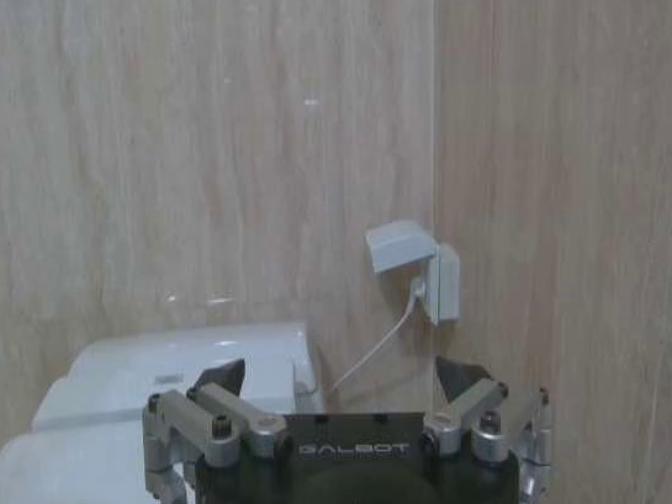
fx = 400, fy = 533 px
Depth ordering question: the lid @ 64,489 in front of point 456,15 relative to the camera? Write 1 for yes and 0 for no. 1
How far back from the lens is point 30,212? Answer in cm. It's roughly 74.1 centimetres from the lens.
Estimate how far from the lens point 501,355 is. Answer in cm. I'd say 52.8 centimetres.
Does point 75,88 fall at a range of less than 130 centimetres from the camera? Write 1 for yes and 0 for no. 1
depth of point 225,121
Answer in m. Approximately 0.748 metres.
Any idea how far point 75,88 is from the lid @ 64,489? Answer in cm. 53.4 centimetres or so.
